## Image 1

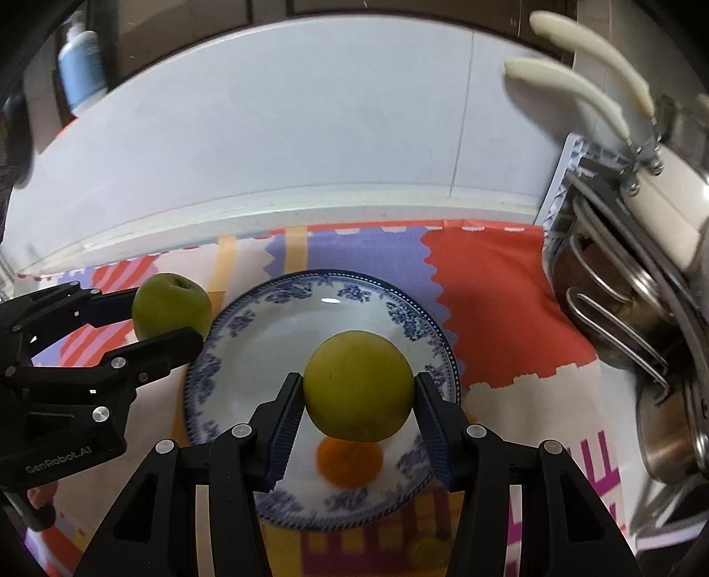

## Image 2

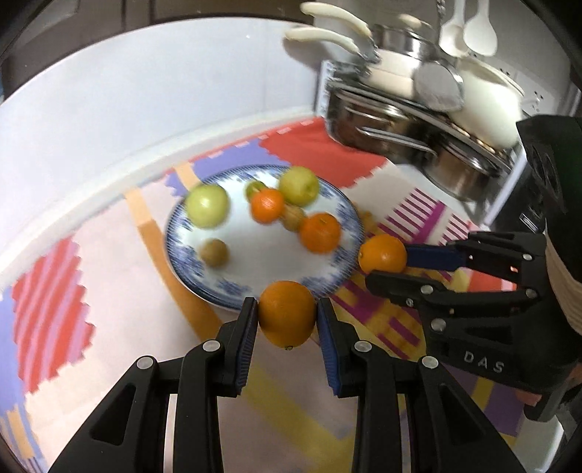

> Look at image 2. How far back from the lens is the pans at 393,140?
approx. 12.6 in
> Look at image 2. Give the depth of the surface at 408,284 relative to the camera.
approx. 4.8 in
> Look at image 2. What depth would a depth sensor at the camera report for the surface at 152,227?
approx. 9.6 in
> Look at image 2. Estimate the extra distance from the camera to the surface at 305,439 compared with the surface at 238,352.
approx. 1.7 in
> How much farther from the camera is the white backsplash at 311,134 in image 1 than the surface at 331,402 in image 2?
3.6 in
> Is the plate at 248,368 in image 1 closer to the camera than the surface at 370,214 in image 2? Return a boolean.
true
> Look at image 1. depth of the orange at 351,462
approx. 5.5 in
